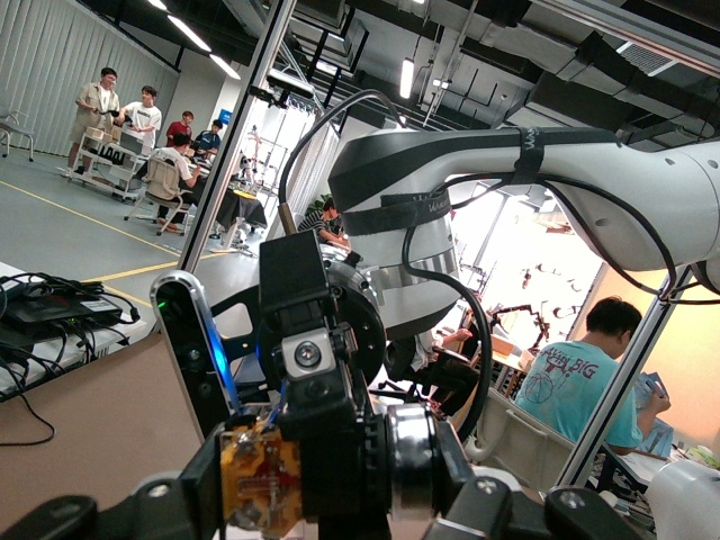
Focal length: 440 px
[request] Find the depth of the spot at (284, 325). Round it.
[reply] ~15 centimeters.
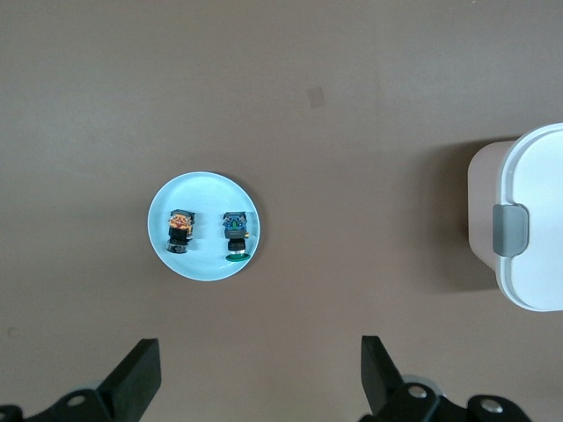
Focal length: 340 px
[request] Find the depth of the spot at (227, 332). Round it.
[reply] ~62 centimeters.
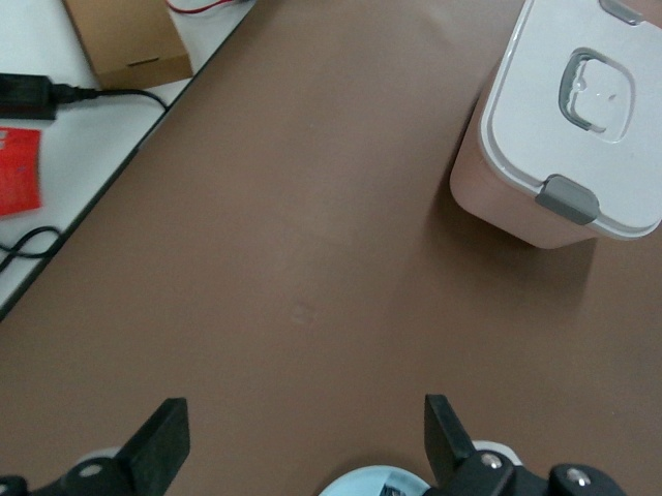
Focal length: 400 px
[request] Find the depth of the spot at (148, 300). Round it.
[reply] ~46 centimeters.
